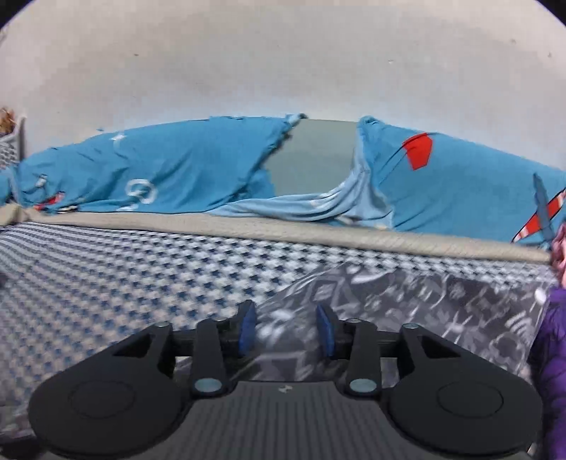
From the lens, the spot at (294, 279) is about 30.7 centimetres away.
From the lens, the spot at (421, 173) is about 35.3 centimetres away.
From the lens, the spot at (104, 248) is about 37.1 centimetres away.
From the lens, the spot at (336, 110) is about 41.4 centimetres away.
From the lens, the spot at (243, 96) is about 42.8 centimetres away.
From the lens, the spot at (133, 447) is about 3.2 centimetres away.
